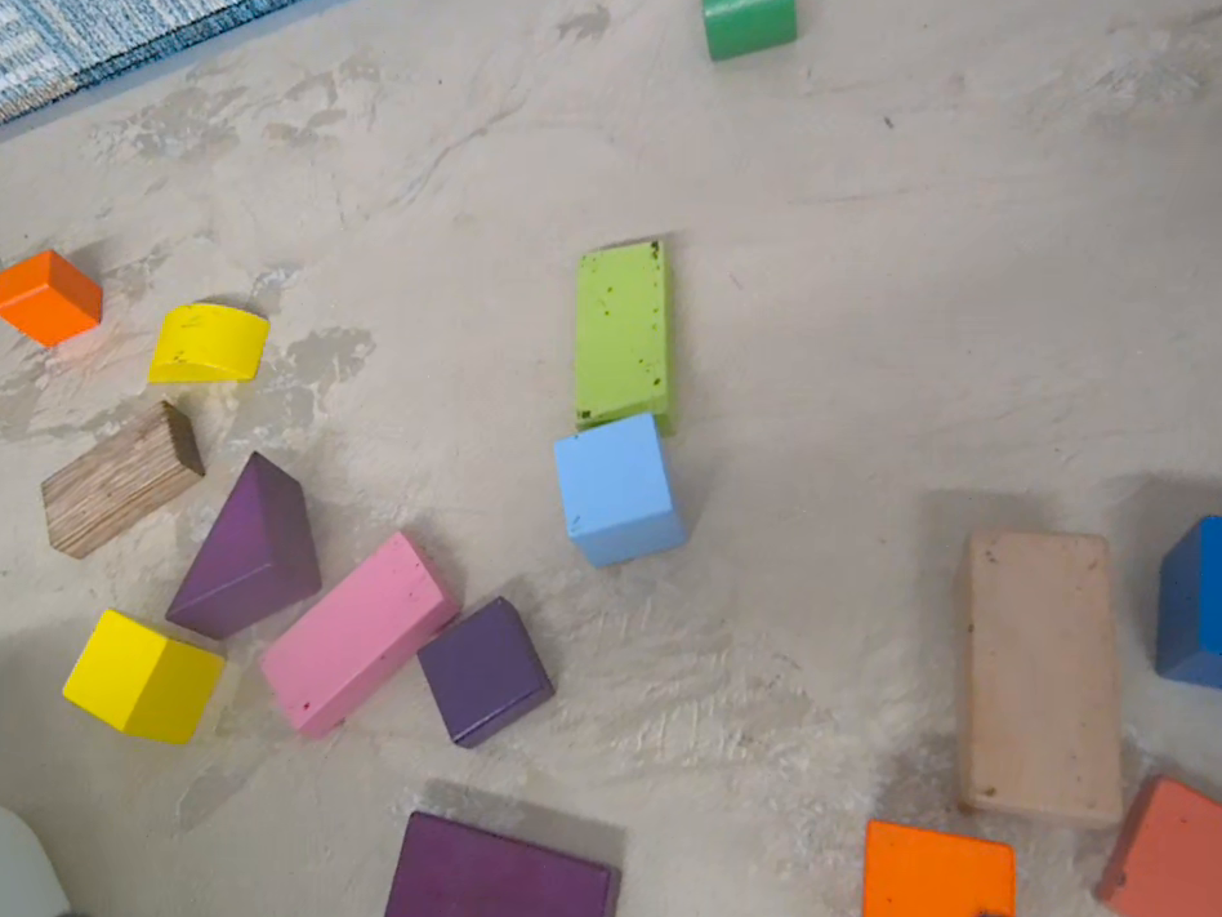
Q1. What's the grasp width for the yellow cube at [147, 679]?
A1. approx. 0.042 m

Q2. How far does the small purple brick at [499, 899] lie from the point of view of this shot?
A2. approx. 0.233 m

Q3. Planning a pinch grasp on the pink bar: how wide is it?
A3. approx. 0.033 m

